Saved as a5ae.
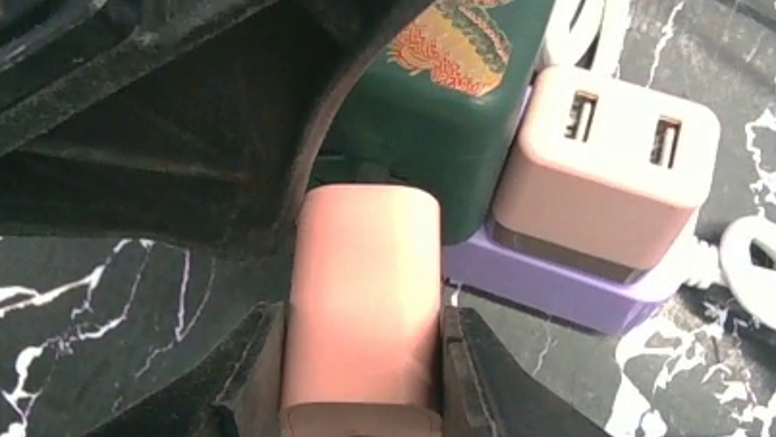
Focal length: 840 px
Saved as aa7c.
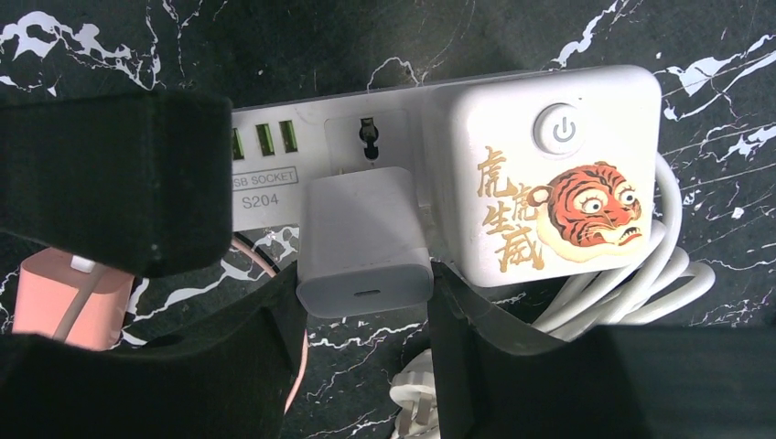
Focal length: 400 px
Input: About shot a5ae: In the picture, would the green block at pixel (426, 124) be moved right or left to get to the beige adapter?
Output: right
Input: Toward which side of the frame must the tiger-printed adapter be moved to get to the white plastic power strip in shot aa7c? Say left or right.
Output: left
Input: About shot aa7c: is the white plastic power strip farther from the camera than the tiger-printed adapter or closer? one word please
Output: farther
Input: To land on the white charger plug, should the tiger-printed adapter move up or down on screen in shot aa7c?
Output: down
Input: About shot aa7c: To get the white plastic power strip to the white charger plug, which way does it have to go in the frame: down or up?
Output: down
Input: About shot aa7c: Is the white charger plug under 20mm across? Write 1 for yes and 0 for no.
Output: 0
